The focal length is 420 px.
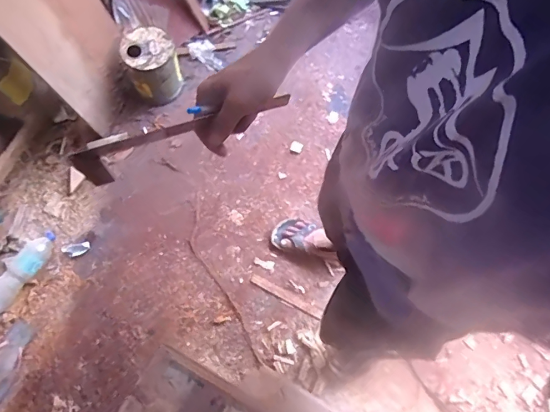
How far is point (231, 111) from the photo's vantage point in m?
0.454

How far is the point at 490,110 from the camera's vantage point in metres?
0.206

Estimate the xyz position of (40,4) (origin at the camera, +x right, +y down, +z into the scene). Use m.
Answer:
(-0.596, -0.512, 1.014)

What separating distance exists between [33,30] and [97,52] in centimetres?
26.7

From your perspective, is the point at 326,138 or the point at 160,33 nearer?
the point at 160,33

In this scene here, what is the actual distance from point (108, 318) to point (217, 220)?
453mm

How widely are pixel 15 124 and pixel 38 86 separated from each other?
20.8 centimetres

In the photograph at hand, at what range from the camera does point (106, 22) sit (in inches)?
51.87

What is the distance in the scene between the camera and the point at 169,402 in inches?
18.90

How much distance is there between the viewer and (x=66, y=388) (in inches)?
47.15

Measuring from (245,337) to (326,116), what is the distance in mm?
789

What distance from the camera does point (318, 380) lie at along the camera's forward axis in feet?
3.969

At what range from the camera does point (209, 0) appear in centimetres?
151.8

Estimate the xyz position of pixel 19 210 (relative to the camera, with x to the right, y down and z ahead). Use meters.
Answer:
(-0.840, 0.017, 1.311)

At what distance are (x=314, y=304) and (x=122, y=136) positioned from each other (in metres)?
0.847

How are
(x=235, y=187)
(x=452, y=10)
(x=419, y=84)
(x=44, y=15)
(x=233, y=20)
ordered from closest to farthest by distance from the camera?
(x=452, y=10)
(x=419, y=84)
(x=44, y=15)
(x=235, y=187)
(x=233, y=20)

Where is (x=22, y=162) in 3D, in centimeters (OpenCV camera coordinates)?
(-83.6, -14.3, 132.1)

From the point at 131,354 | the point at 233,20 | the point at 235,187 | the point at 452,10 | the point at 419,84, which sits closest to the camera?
the point at 452,10

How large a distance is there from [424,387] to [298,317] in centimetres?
41.1

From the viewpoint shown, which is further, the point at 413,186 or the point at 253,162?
the point at 253,162

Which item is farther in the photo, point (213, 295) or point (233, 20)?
point (233, 20)

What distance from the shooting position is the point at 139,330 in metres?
1.246

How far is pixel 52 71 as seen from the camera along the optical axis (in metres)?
1.120
